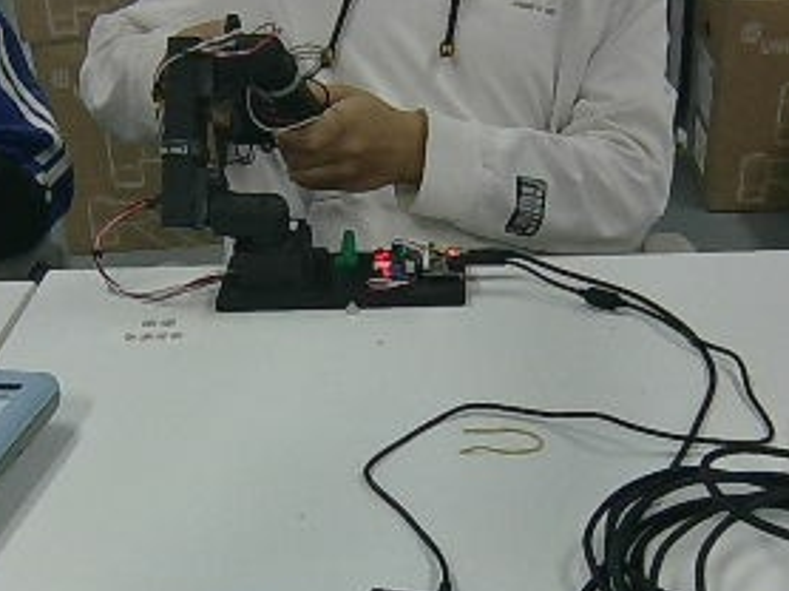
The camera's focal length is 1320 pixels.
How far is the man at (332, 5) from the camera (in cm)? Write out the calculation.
Real size: about 55.9 cm
Edge pixels: (134, 5), (665, 5)
Size in the image = 665 - 134 = 531 px
Depth = focal length * real size / size in the image = 1320 * 55.9 / 531 = 139.0 cm
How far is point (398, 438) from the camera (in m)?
0.873
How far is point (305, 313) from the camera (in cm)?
103.5
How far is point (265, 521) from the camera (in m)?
0.800
